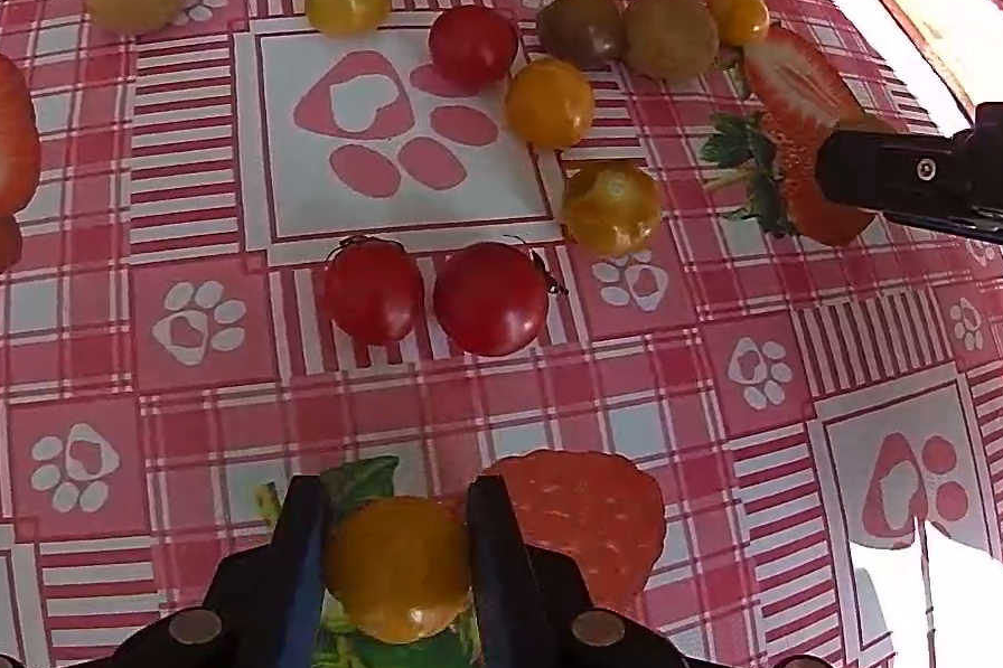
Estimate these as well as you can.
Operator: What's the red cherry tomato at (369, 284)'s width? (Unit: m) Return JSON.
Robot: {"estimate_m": 0.019}
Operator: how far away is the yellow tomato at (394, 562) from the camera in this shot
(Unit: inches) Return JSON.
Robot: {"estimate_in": 4.3}
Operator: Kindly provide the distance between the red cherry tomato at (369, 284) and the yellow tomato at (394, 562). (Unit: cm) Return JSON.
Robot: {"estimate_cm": 5.2}
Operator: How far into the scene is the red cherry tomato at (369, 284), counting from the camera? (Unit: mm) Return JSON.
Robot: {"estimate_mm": 131}
